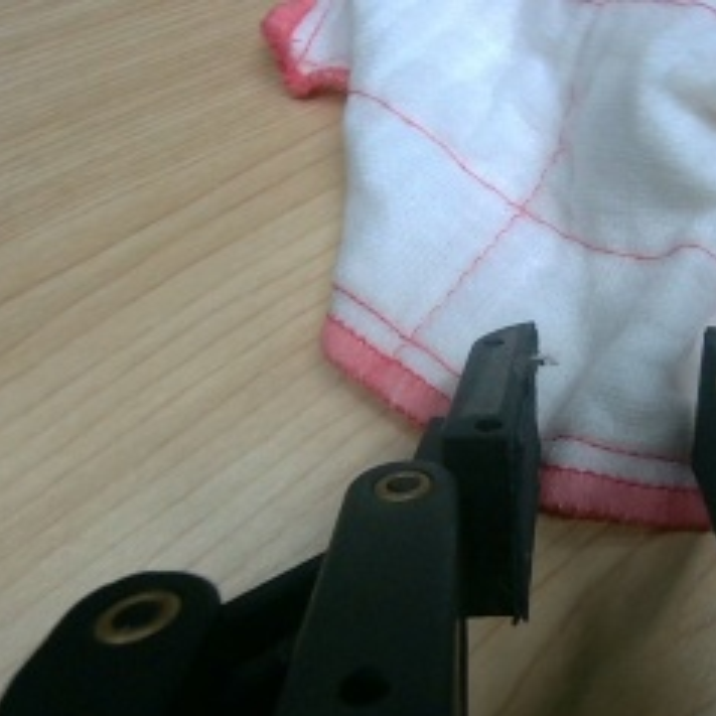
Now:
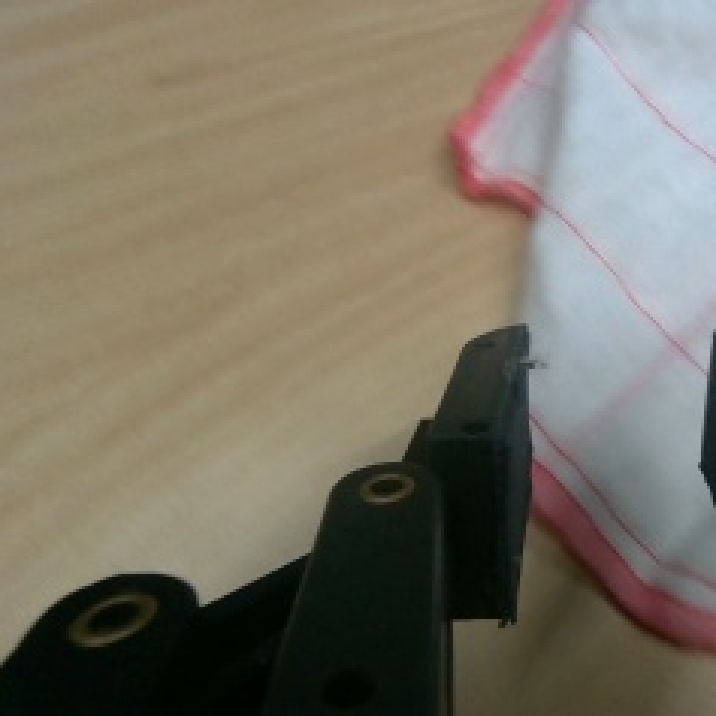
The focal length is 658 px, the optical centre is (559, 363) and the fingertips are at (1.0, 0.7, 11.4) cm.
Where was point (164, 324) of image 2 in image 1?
out of view
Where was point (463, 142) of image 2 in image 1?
[282, 34]
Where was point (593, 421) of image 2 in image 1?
[442, 300]
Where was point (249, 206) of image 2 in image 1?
[27, 132]
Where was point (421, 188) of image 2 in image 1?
[236, 101]
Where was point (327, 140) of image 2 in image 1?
[126, 49]
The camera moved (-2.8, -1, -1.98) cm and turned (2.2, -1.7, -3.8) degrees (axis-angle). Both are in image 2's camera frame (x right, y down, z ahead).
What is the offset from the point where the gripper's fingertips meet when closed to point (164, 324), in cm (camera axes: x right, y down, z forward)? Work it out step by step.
In image 1: out of view, so can't triangulate
Depth by eye ≈ 14.9 cm
Right of the camera = (x - centre x) · depth / focal length = (164 - 559) · 14.9 / 658 = -8.9 cm
Down from the camera = (y - centre y) · depth / focal length = (324 - 363) · 14.9 / 658 = -0.9 cm
From the fingertips = (right, down, depth) - fingertips = (-8.9, -0.9, 14.9) - (1.0, 0.7, 11.4) = (-9.9, -1.6, 3.5) cm
Between the fingers? no
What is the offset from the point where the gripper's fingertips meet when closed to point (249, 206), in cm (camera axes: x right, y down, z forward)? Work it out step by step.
In image 1: (27, 132)
Lens distortion: small
Corrected for the turn = (27, 132) rotated by (-2.2, 1.7, 3.8) degrees = (80, 132)
Shift in x = 80 - 249 = -169 px
Pixels from centre = 80 - 559 = -479 px
Depth = (focal length · move right - pixels from centre · move ahead) / shift = (658 · (-2.8) - (-479) · (-1.98)) / (-169) = (-1842.4 - 948.42) / (-169) = -2790.82 / (-169) = 16.5 cm
Right of the camera = (x - centre x) · depth / focal length = (249 - 559) · 16.5 / 658 = -7.8 cm
Down from the camera = (y - centre y) · depth / focal length = (206 - 363) · 16.5 / 658 = -3.9 cm
From the fingertips = (right, down, depth) - fingertips = (-7.8, -3.9, 16.5) - (1.0, 0.7, 11.4) = (-8.8, -4.6, 5.1) cm
Between the fingers? no
